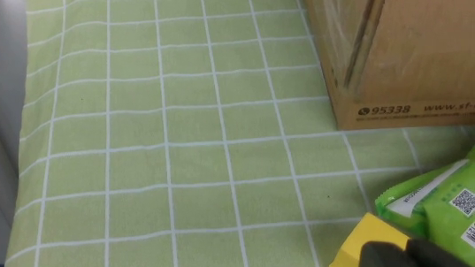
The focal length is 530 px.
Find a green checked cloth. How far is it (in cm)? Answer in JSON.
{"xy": [175, 148], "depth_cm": 44.9}
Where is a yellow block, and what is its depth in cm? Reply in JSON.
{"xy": [365, 231], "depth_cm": 35.4}
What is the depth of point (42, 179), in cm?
43.3
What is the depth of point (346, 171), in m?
0.430
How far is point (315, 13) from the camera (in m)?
0.517
